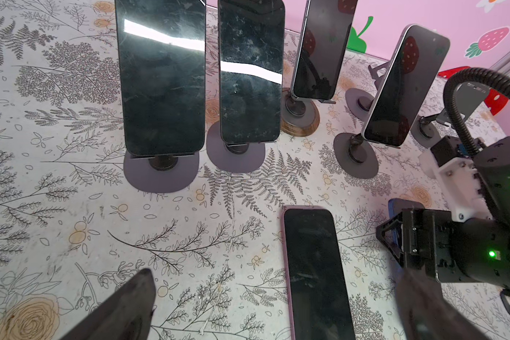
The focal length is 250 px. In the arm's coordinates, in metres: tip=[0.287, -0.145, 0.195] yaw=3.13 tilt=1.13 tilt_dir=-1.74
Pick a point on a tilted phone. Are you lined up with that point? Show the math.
Tilted phone: at (403, 85)
Spot straight below the gripper: (210, 316)
Gap right in the picture ≈ 0.200 m
Gap up in the picture ≈ 0.234 m
Picture right, in the arm's axes = (cos(yaw), sin(yaw)) = (cos(3.13), sin(3.13)) = (-1.000, 0.012)
Picture up, in the arm's axes = (-sin(yaw), cos(yaw)) = (-0.012, -1.000)
Move = gap right · picture right + gap up · picture up = 0.200 · (-1.000, 0.012) + 0.234 · (-0.012, -1.000) = (-0.203, -0.232) m
New position = tip + move = (0.287, -0.145) + (-0.203, -0.232) = (0.084, -0.377) m
Length of the move = √((-0.203)² + (-0.232)²) = 0.308 m
Lined up (within 0.02 m)? 0.308 ≥ 0.02, so no
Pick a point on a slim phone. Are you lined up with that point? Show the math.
Slim phone: at (326, 34)
Spot straight below the gripper: (210, 316)
Gap right in the picture ≈ 0.089 m
Gap up in the picture ≈ 0.280 m
Picture right, in the arm's axes = (cos(yaw), sin(yaw)) = (cos(3.13), sin(3.13)) = (-1.000, 0.012)
Picture up, in the arm's axes = (-sin(yaw), cos(yaw)) = (-0.012, -1.000)
Move = gap right · picture right + gap up · picture up = 0.089 · (-1.000, 0.012) + 0.280 · (-0.012, -1.000) = (-0.092, -0.279) m
New position = tip + move = (0.287, -0.145) + (-0.092, -0.279) = (0.195, -0.424) m
Length of the move = √((-0.092)² + (-0.279)²) = 0.294 m
Lined up (within 0.02 m)? 0.294 ≥ 0.02, so no
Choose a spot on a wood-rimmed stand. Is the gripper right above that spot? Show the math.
Wood-rimmed stand: at (300, 125)
Spot straight below the gripper: (210, 316)
Gap right in the picture ≈ 0.103 m
Gap up in the picture ≈ 0.235 m
Picture right, in the arm's axes = (cos(yaw), sin(yaw)) = (cos(3.13), sin(3.13)) = (-1.000, 0.012)
Picture up, in the arm's axes = (-sin(yaw), cos(yaw)) = (-0.012, -1.000)
Move = gap right · picture right + gap up · picture up = 0.103 · (-1.000, 0.012) + 0.235 · (-0.012, -1.000) = (-0.106, -0.234) m
New position = tip + move = (0.287, -0.145) + (-0.106, -0.234) = (0.181, -0.379) m
Length of the move = √((-0.106)² + (-0.234)²) = 0.257 m
Lined up (within 0.02 m)? 0.257 ≥ 0.02, so no
